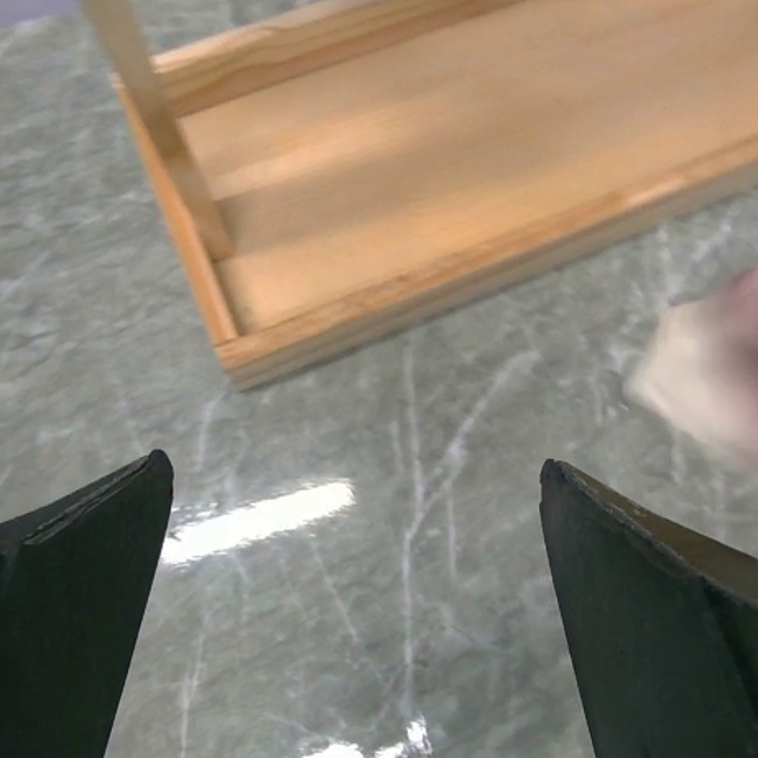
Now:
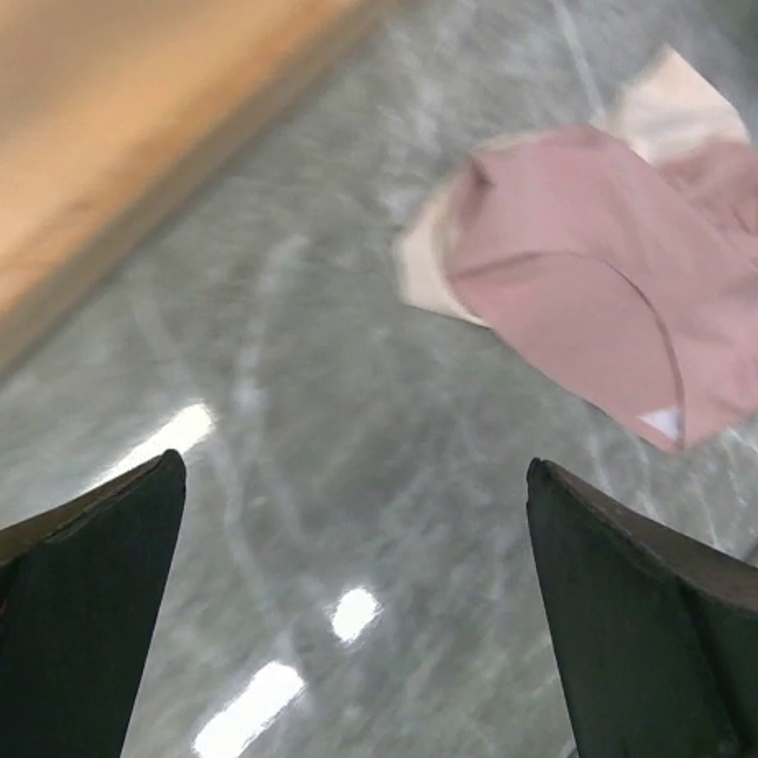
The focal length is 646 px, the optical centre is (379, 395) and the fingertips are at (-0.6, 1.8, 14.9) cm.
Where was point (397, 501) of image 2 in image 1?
[538, 580]
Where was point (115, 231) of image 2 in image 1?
[419, 303]
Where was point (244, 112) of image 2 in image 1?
[533, 255]
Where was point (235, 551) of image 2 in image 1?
[403, 562]
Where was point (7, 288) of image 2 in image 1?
[335, 314]
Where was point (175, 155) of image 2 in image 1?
[476, 266]
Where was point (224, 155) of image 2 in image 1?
[509, 280]
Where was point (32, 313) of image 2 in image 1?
[340, 336]
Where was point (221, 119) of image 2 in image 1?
[517, 254]
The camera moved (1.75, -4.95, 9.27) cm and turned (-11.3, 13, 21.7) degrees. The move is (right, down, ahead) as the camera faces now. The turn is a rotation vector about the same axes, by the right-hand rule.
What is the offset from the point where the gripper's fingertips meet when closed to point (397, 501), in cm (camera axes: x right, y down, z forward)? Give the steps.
In image 1: (538, 580)
Lens distortion: small
With the camera's turn undone = (538, 580) rotated by (11.3, -13, -21.7) degrees = (419, 406)
Disparity in y = 406 - 501 = -95 px
Pixels from centre = 406 - 395 = 11 px
Depth = (focal length * move down - pixels from centre * move ahead) / disparity = (646 * (-4.95) - 11 * 9.27) / (-95) = (-3197.7 - 101.97) / (-95) = -3299.67 / (-95) = 34.7 cm
Right of the camera = (x - centre x) * depth / focal length = (397 - 379) * 34.7 / 646 = 1.0 cm
Down from the camera = (y - centre y) * depth / focal length = (501 - 395) * 34.7 / 646 = 5.7 cm
From the fingertips = (right, down, depth) - fingertips = (1.0, 5.7, 34.7) - (-0.6, 1.8, 14.9) = (1.6, 3.9, 19.8) cm
Between the fingers? no
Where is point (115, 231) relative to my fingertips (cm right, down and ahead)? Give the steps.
In image 1: (419, 303)
Lens distortion: small
With the camera's turn undone = (419, 303) rotated by (11.3, -13, -21.7) degrees = (208, 187)
Disparity in x = 208 - 115 = 93 px
Pixels from centre = 208 - 379 = -171 px
Depth = (focal length * move right - pixels from centre * move ahead) / disparity = (646 * 1.75 - (-171) * 9.27) / 93 = (1130.5 - (-1585.17)) / 93 = 2715.67 / 93 = 29.2 cm
Right of the camera = (x - centre x) * depth / focal length = (115 - 379) * 29.2 / 646 = -11.9 cm
Down from the camera = (y - centre y) * depth / focal length = (231 - 395) * 29.2 / 646 = -7.4 cm
From the fingertips = (right, down, depth) - fingertips = (-11.9, -7.4, 29.2) - (-0.6, 1.8, 14.9) = (-11.3, -9.2, 14.3) cm
Between the fingers? no
